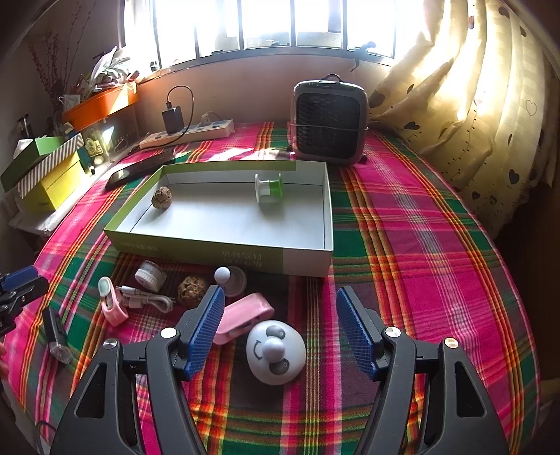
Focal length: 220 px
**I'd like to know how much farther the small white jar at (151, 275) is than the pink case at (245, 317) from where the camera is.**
It's 24 millimeters farther away.

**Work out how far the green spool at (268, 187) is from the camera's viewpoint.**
Around 242 millimeters.

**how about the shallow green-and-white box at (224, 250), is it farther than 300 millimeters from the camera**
no

